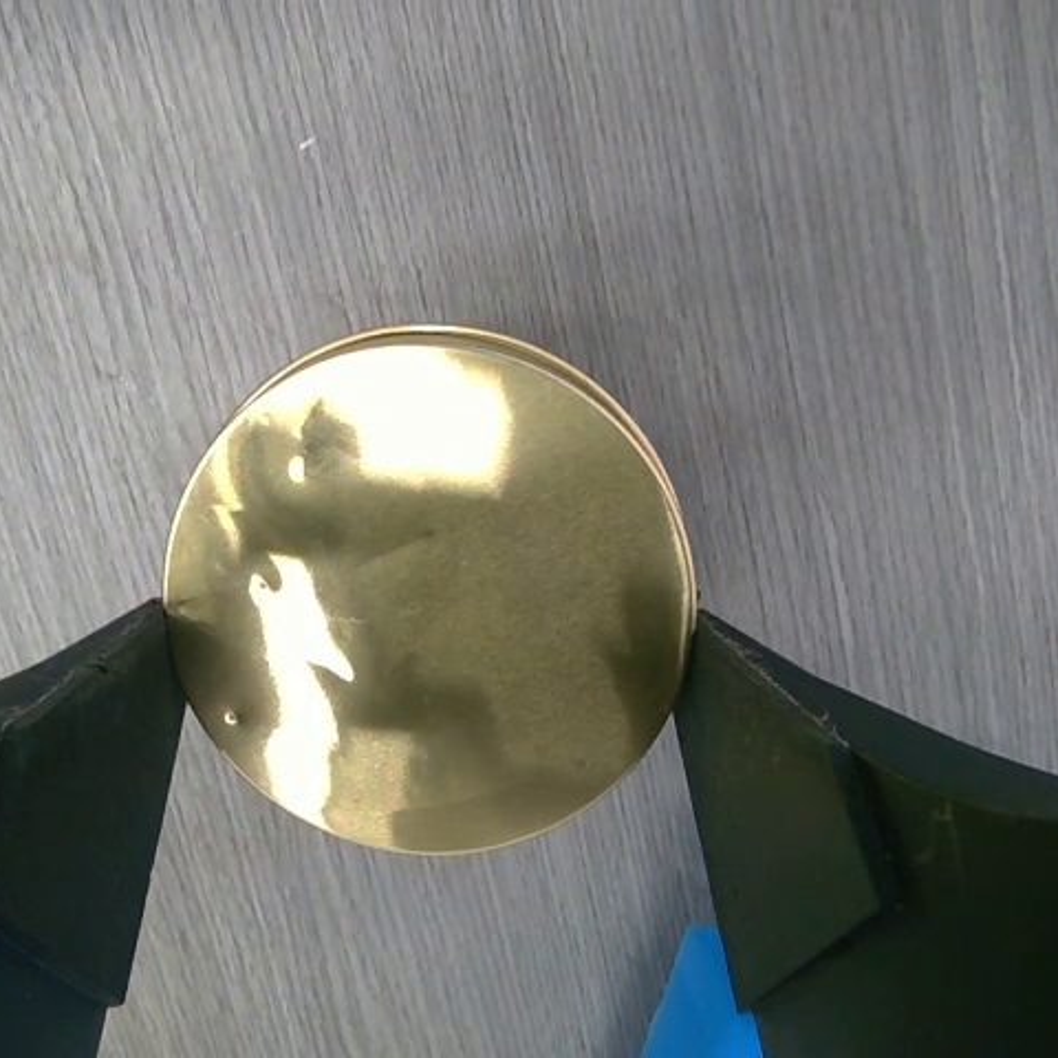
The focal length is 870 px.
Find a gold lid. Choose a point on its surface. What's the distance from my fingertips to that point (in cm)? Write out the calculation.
Where the fingertips would meet: at (432, 632), depth ≈ 14.9 cm
Gold lid: at (433, 583), depth ≈ 12.8 cm
Ahead = object depth - fingertip depth = 12.8 - 14.9 = -2.1 cm
Right of the fingertips ≈ 0.1 cm
Down from the fingertips ≈ -1.0 cm
Distance = sqrt(ahead^2 + right^2 + down^2) = sqrt((-2.1)^2 + 0.1^2 + (-1.0)^2) = 2.3 cm
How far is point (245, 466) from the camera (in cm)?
12.6
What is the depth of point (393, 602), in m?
0.129
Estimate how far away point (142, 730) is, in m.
0.122
